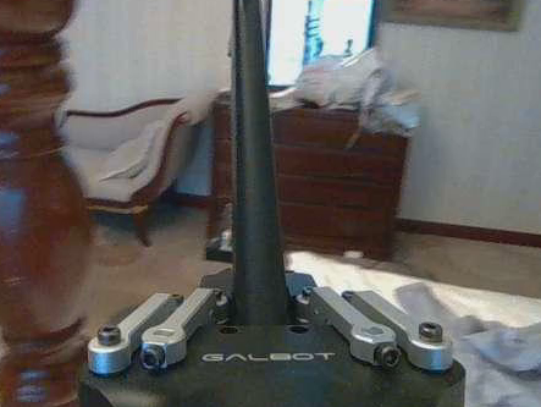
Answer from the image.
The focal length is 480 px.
**Question:** Pixel x=82, y=142 or pixel x=68, y=276: which one is nearer the camera? Answer in JSON.
**Answer:** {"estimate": "pixel x=68, y=276"}

**Question:** How far does pixel x=524, y=56 lie from the point of view of this shot, in meters? Answer in JSON.
**Answer:** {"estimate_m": 3.07}

**Question:** What's the distance from my viewpoint to pixel x=475, y=201, in meters? Answer in JSON.
**Answer:** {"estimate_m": 3.41}

**Question:** Please tell me the depth of pixel x=457, y=67 as seen from the camera. Give it in meters. Answer in JSON.
**Answer:** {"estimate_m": 3.13}

